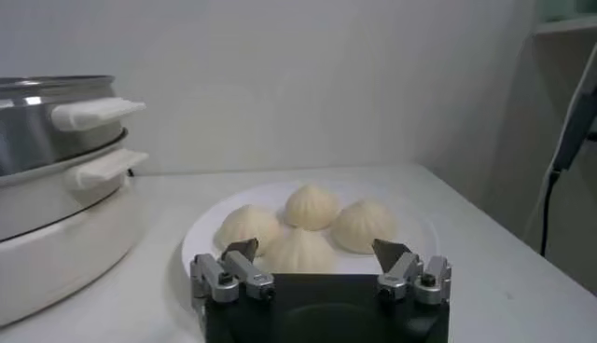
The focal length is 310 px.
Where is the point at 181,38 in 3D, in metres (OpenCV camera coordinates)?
(-0.233, -0.259, 0.586)

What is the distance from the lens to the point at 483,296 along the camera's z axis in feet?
1.024

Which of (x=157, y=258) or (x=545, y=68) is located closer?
(x=157, y=258)

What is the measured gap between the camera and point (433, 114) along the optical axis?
666mm

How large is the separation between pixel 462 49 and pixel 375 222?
0.466 m

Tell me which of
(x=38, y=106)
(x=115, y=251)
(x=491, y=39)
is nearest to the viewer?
(x=38, y=106)

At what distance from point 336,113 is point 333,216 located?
0.294m

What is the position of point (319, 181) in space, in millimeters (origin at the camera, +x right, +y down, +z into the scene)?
(33, 16, 576)

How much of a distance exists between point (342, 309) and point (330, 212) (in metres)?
0.288

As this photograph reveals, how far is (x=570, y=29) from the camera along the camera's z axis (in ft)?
1.780

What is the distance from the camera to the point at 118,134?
1.213ft

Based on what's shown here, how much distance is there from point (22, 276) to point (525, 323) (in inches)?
18.43

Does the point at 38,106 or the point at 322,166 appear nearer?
the point at 38,106

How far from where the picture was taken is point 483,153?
70.9 cm

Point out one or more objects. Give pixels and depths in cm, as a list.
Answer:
- white plate (201, 238): 38.2 cm

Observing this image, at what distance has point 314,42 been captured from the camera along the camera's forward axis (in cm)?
59.6

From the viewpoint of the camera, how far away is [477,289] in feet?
1.058

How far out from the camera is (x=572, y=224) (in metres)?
0.663
